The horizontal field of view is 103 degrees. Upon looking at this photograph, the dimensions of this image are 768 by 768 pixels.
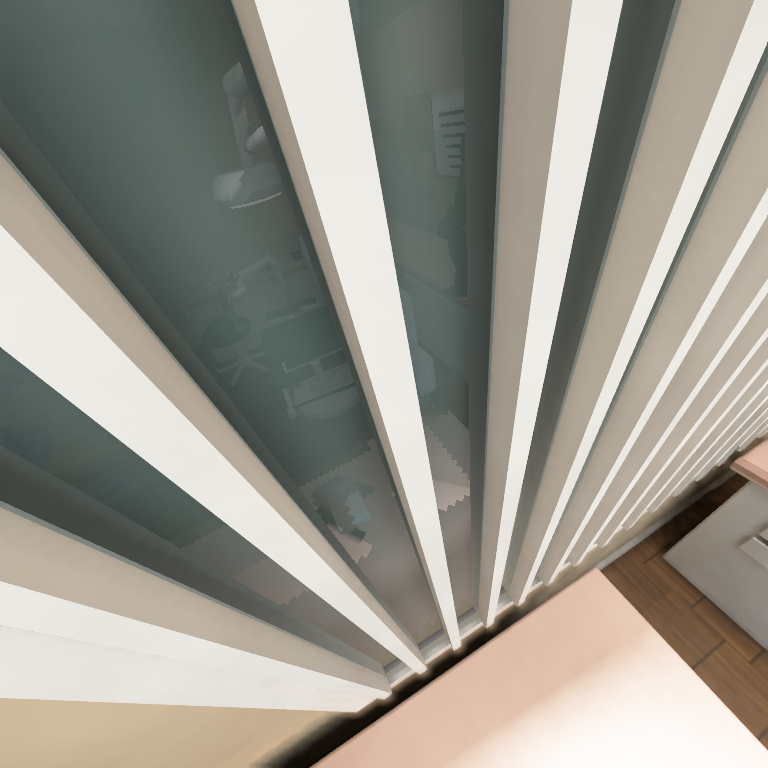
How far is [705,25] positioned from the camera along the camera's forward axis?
0.143 m

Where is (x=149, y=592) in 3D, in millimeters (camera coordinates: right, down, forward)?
(-156, 139, 203)

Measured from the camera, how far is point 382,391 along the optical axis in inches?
6.48

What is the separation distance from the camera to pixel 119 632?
0.184 meters

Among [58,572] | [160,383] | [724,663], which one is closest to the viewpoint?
[160,383]

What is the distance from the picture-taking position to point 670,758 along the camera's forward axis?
689mm

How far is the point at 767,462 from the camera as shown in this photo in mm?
1048

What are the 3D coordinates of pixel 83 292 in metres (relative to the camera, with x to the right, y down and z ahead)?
(-0.096, -0.029, 0.097)

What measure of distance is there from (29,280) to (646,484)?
2.998 feet

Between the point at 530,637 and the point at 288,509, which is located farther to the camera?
the point at 530,637

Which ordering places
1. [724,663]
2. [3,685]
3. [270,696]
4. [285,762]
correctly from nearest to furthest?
[3,685]
[270,696]
[285,762]
[724,663]

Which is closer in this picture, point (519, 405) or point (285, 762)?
point (519, 405)

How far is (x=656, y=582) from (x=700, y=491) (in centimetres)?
60.6

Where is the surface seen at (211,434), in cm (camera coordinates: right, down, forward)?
(-8.1, 2.4, 14.3)

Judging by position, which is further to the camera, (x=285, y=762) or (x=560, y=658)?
(x=285, y=762)

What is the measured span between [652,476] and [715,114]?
2.311 feet

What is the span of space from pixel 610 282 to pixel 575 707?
109.1cm

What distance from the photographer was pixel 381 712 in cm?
130.5

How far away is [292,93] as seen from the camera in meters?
0.085

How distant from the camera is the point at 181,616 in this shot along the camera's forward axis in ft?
0.721

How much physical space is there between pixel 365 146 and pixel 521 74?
8.5cm

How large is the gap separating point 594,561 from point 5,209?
6.743ft

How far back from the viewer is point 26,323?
0.089 metres
